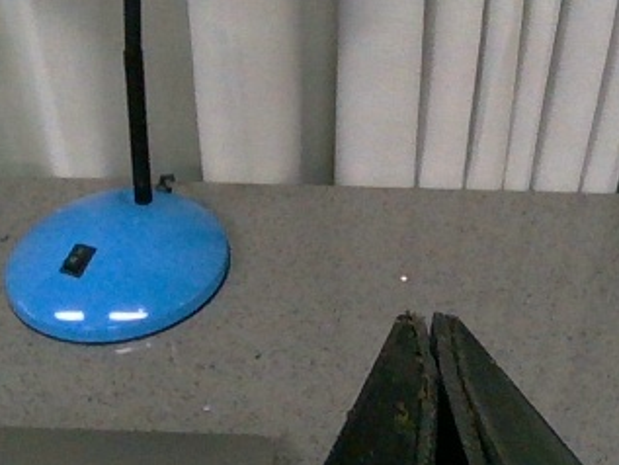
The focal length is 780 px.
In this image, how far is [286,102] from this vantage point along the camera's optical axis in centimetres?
56.6

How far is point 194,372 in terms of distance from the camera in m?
0.451

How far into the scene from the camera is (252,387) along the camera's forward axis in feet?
1.447

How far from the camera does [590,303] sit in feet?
1.613

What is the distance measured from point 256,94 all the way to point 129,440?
25.6cm

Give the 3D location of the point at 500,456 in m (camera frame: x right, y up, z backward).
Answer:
(0.018, -0.021, -0.074)

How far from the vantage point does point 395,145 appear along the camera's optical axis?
0.570 metres

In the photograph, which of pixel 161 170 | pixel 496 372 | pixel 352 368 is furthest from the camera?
pixel 161 170

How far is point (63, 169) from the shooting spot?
611 millimetres

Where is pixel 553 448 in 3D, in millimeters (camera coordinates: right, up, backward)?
(24, -21, -76)

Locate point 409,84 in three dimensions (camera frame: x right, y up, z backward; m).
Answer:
(0.069, 0.103, -0.532)

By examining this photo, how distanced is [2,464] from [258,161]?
281mm

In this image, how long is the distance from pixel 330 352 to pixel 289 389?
37 mm

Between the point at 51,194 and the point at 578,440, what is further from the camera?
the point at 51,194

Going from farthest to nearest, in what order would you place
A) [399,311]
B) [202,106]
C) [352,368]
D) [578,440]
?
[202,106], [399,311], [352,368], [578,440]

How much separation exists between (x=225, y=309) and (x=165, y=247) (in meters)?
0.057

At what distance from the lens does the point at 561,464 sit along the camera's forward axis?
0.073 m

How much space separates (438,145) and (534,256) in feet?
0.353

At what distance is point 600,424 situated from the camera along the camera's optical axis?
16.39 inches

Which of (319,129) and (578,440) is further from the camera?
(319,129)

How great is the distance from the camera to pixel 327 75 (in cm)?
57.8

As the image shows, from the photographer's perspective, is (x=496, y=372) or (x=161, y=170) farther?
(x=161, y=170)

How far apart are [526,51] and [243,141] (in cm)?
21.5
